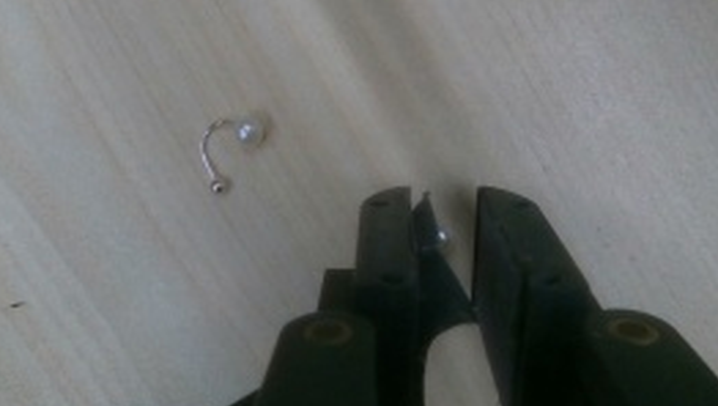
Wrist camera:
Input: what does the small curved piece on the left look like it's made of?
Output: it looks like thin silvery metal with a pearly white ball on one end.
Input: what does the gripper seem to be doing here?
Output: picking up a tiny piece of jewelry
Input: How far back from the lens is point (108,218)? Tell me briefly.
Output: Looks like 12 cm.
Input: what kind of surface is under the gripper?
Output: it's a pale surface with a light wood grain.
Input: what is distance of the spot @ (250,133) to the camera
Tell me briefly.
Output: Looks like 11 cm.
